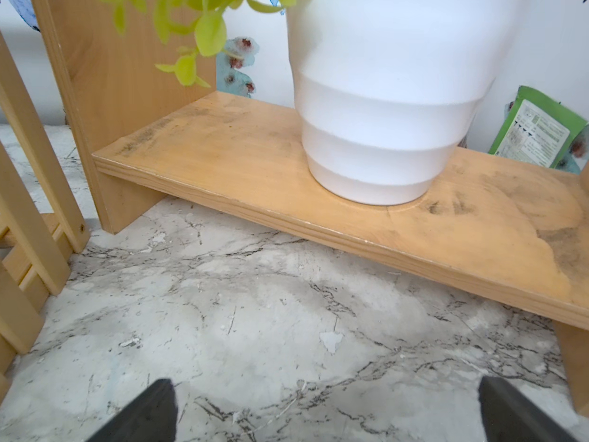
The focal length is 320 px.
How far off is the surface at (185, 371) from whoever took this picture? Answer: 7.8 in.
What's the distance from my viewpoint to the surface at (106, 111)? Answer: The surface at (106, 111) sits about 9.2 in away.
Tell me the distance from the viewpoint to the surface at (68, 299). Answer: Around 9.1 in.
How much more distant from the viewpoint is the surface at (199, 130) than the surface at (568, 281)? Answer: 4.2 in.
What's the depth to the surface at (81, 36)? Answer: Maybe 7.8 in.
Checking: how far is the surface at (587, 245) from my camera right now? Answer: Approximately 7.2 in.
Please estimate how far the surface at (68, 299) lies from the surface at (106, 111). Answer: That's roughly 4.9 in.
